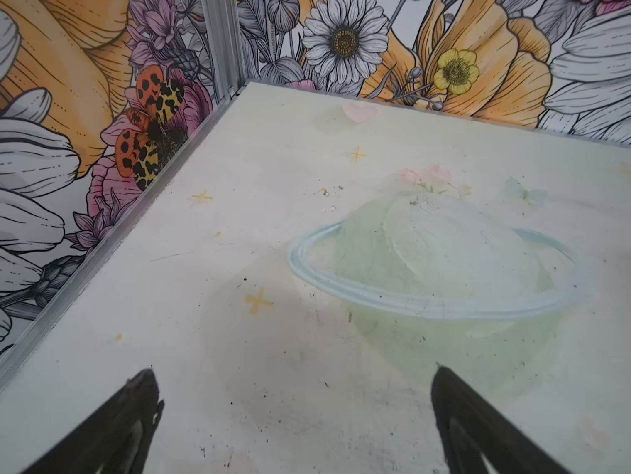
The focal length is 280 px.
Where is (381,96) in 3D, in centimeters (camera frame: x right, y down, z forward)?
(10.8, -21.9, 46.7)

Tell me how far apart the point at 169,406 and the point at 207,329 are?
0.175ft

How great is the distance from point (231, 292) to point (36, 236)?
191mm

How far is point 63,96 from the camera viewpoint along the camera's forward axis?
23.7 cm

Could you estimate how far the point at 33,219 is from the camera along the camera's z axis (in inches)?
9.33

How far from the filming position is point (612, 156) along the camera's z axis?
0.382 meters

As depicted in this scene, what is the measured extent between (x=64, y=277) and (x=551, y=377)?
0.450 meters

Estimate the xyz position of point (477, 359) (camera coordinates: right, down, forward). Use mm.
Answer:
(124, 88, 226)

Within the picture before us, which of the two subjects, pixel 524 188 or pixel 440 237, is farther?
pixel 524 188

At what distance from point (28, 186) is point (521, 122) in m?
0.617

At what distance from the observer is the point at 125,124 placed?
310 mm

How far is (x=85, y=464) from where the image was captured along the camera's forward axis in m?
0.062

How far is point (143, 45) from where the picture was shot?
307 mm

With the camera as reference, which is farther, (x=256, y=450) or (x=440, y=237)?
(x=440, y=237)

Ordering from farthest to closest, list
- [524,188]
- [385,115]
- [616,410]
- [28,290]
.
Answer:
1. [385,115]
2. [524,188]
3. [28,290]
4. [616,410]

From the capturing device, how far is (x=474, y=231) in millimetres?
299

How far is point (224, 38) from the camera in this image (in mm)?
431

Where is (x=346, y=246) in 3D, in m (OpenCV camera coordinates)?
(0.029, 0.009, 0.279)

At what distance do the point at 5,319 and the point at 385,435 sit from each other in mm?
331

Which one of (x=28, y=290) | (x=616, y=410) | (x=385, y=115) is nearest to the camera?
(x=616, y=410)

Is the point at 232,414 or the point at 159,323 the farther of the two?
the point at 159,323

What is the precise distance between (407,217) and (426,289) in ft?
0.260

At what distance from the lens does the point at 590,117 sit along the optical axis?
41.6 cm
